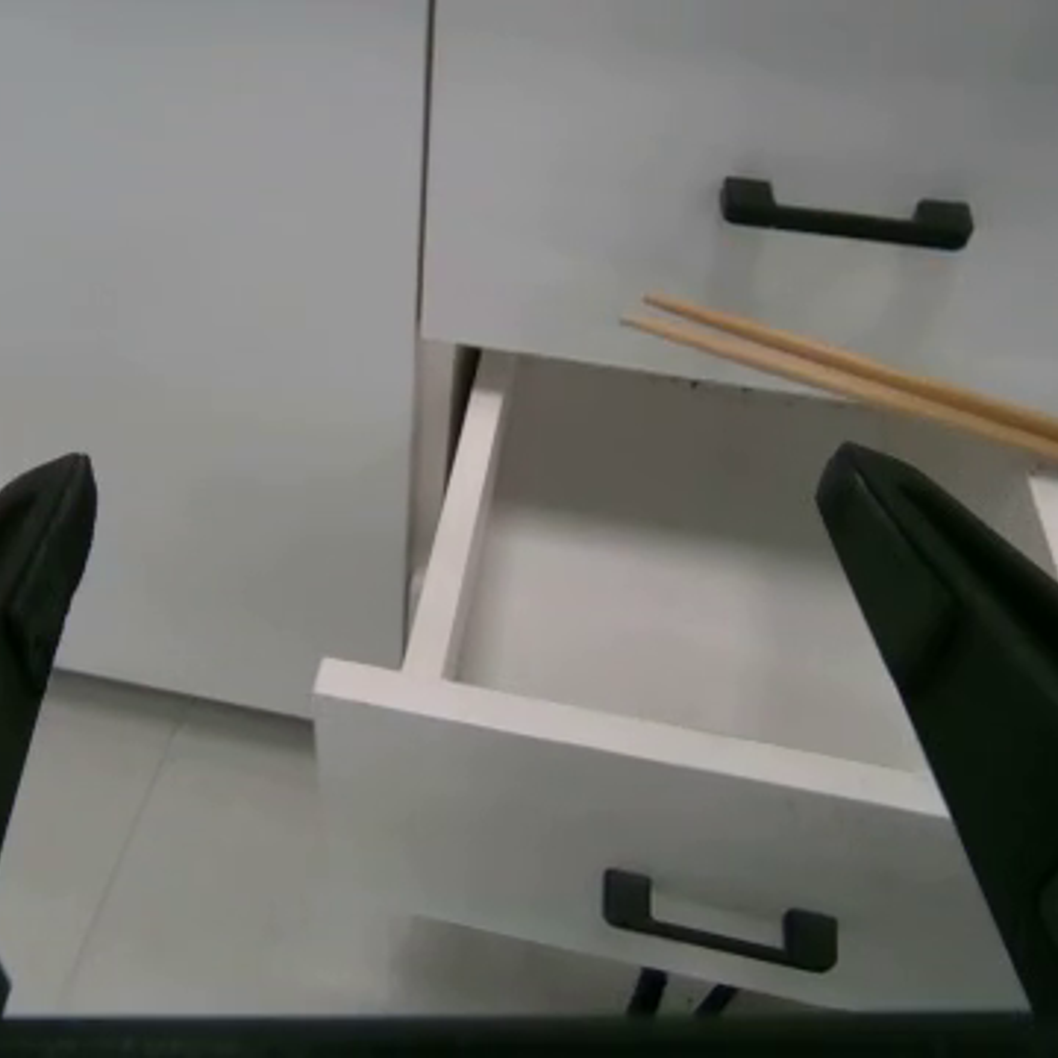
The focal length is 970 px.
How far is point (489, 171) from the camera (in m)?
0.445
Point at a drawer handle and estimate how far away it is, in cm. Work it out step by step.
Position in the image: (938, 230)
Opposite edges: (720, 200), (971, 228)
Span in pixels = √((971 - 720)² + (228 - 200)²) = 253 px
Actual span ≈ 10.4 cm
Distance = focal length · actual span / span in pixels = 970 · 10.4 / 253 = 39.9 cm
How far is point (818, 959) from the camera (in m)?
0.425
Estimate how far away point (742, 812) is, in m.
0.379
